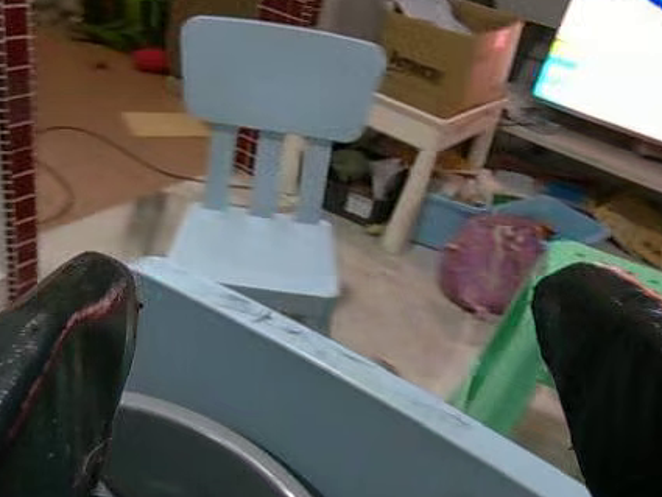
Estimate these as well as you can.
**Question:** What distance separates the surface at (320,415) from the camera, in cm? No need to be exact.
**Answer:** 37 cm or so.

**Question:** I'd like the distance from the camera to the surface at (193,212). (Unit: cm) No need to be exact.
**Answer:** It's about 119 cm away.

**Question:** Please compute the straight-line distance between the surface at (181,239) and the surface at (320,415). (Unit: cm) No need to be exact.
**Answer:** roughly 79 cm

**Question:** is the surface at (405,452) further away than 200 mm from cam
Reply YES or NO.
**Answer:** YES

